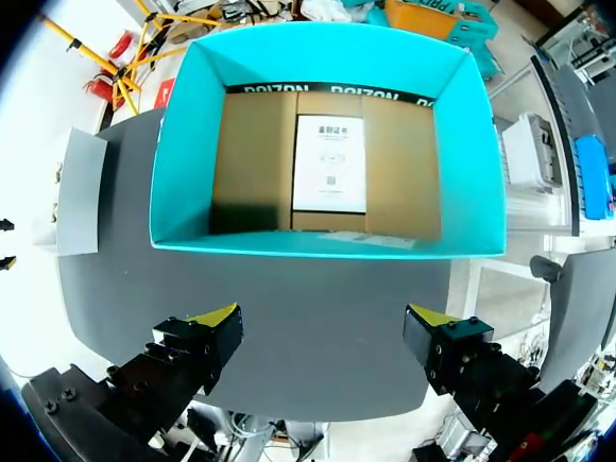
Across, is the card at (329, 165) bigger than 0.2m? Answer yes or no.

No

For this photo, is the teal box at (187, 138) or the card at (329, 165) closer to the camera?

Of the teal box at (187, 138) and the card at (329, 165), nearest the camera position is the teal box.

